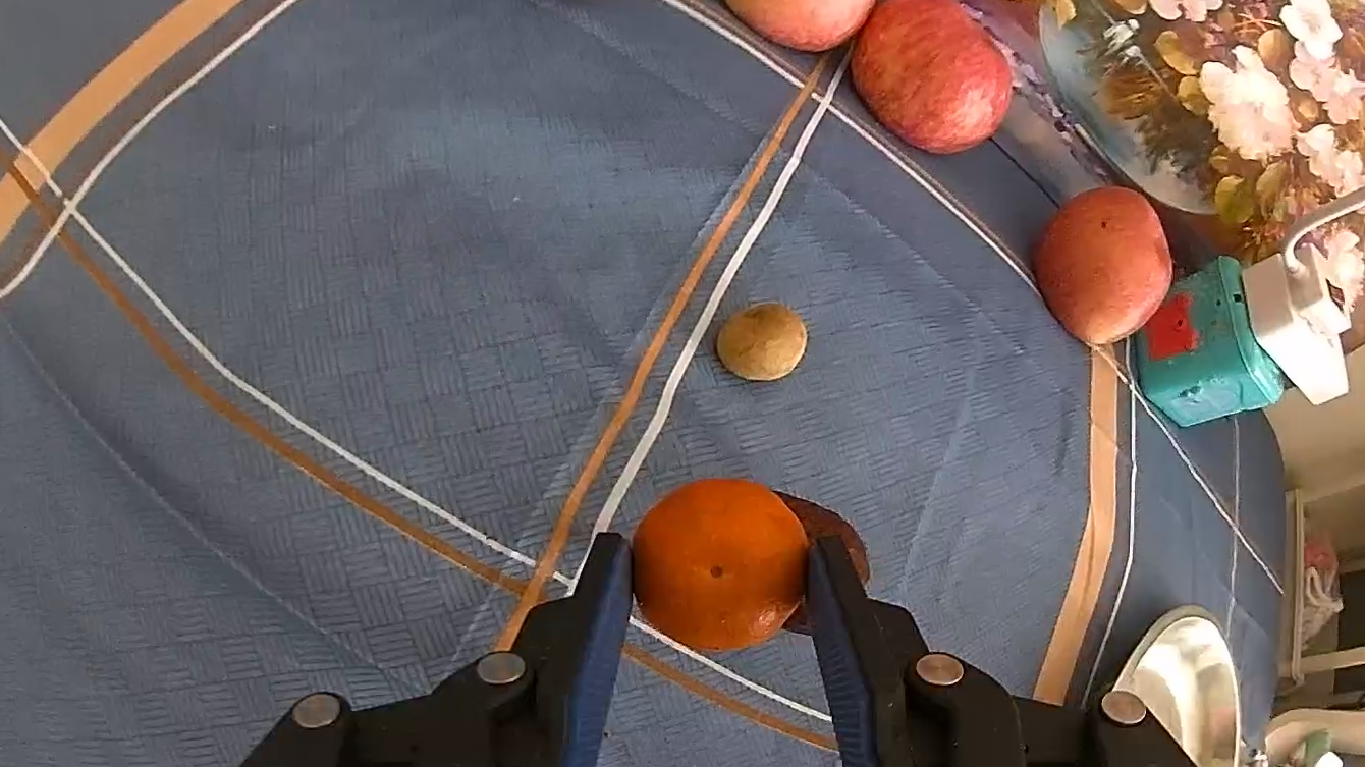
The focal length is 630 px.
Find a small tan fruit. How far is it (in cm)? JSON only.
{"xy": [760, 341], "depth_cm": 18.3}
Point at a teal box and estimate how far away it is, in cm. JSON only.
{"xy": [1201, 364], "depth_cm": 27.8}
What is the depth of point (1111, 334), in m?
0.265
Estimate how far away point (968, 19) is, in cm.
23.3
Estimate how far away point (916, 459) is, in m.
0.212
